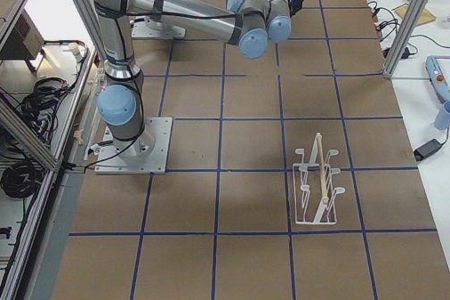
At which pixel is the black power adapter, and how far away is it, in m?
(419, 153), 1.268 m
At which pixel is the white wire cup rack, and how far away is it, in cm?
(315, 192), 113.2 cm
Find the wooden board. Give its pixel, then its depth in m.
(427, 16), 1.723 m
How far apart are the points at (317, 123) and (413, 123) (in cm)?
43.7
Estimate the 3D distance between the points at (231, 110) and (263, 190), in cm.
38.7
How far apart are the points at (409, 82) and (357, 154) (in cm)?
56.6
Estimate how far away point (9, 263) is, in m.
1.686
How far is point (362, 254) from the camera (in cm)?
102.4
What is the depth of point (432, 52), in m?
1.601
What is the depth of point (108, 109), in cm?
101.8
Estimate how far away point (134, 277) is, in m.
0.997
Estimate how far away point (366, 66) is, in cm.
144.5
